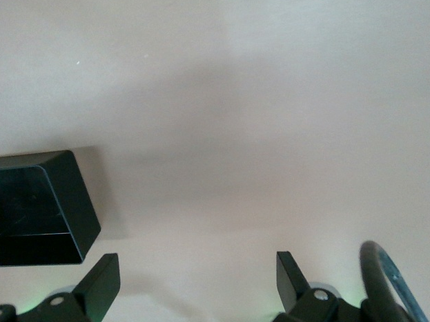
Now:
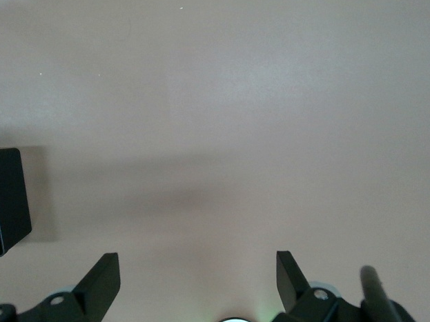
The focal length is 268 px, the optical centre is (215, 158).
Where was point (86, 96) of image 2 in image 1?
[134, 83]
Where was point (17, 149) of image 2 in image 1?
[71, 152]
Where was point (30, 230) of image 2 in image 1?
[100, 230]
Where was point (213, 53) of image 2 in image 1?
[291, 8]
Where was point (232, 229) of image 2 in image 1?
[315, 218]
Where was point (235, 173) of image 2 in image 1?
[318, 159]
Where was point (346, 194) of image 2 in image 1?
out of view
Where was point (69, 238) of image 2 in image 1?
[138, 233]
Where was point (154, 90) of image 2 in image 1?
[216, 68]
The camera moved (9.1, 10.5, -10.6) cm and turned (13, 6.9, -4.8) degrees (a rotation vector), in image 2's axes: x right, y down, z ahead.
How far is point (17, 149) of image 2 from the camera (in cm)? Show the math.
Match in image 1: (71, 152)
Lens distortion: small
Without the rotation = (71, 152) rotated by (-13, -6.9, 4.8) degrees = (22, 201)
Disparity in y = 201 - 149 = 52 px
Pixels from centre = 201 - 158 = 43 px
Depth = (focal length * move down - pixels from centre * move ahead) / disparity = (268 * 10.5 - 43 * (-10.6)) / 52 = (2814 - (-455.8)) / 52 = 3269.8 / 52 = 62.9 cm
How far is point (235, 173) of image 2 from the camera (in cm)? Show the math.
Match in image 1: (318, 159)
Lens distortion: small
Without the rotation = (318, 159) rotated by (-13, -6.9, 4.8) degrees = (282, 227)
Disparity in y = 227 - 173 = 54 px
Pixels from centre = 227 - 158 = 69 px
Depth = (focal length * move down - pixels from centre * move ahead) / disparity = (268 * 10.5 - 69 * (-10.6)) / 54 = (2814 - (-731.4)) / 54 = 3545.4 / 54 = 65.7 cm
